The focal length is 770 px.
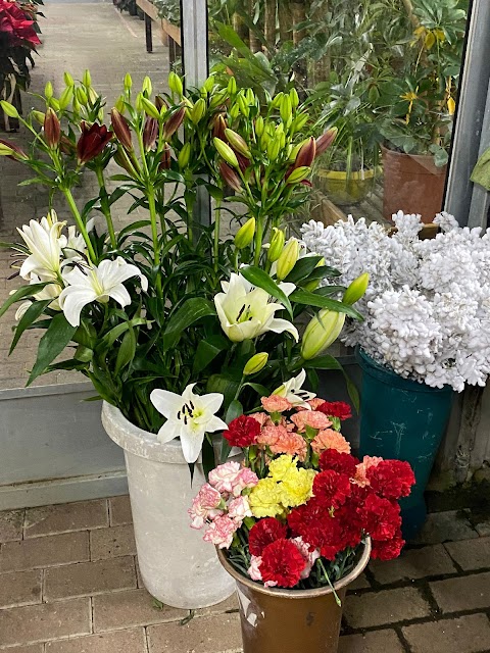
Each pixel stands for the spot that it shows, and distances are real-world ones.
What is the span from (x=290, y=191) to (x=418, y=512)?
1.18m

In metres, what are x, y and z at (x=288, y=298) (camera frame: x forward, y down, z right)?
(1.66, -0.06, 0.09)

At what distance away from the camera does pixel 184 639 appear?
6.67 feet

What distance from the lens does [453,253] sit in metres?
1.98

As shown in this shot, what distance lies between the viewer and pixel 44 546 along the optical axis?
232 cm

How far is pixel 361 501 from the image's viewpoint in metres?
1.47

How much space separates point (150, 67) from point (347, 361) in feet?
3.58

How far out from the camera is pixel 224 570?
6.85ft

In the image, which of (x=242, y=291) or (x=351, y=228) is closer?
(x=242, y=291)

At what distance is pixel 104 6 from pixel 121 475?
141 centimetres

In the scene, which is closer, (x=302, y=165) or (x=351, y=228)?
(x=302, y=165)

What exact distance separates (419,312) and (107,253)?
2.44ft

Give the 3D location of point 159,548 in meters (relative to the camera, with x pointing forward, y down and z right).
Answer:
(2.03, 0.59, -0.22)

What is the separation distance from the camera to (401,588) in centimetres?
221

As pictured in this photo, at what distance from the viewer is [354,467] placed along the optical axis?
1522 mm

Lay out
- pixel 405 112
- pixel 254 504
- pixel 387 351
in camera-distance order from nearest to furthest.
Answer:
pixel 254 504 < pixel 387 351 < pixel 405 112

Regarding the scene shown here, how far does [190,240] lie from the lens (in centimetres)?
192

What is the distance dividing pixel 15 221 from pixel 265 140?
3.22ft

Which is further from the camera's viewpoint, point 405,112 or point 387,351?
point 405,112

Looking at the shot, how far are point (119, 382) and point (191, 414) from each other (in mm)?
214

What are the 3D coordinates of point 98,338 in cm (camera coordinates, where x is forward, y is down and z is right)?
(178, 3, -34)

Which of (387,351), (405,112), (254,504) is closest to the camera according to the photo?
(254,504)

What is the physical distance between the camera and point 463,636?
6.79ft
